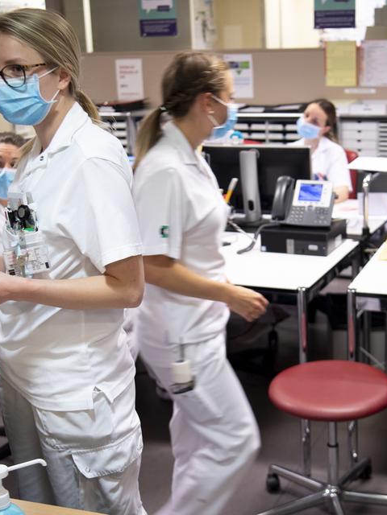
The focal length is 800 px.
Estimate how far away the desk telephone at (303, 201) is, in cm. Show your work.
Edge pixels: (279, 219), (332, 219)
True size parallel to the image plane: about 23.0 cm
Apparent size = 332 - 279 = 53 px
Distance from the camera = focal length * true size / apparent size = 800 * 23.0 / 53 = 347.2 cm
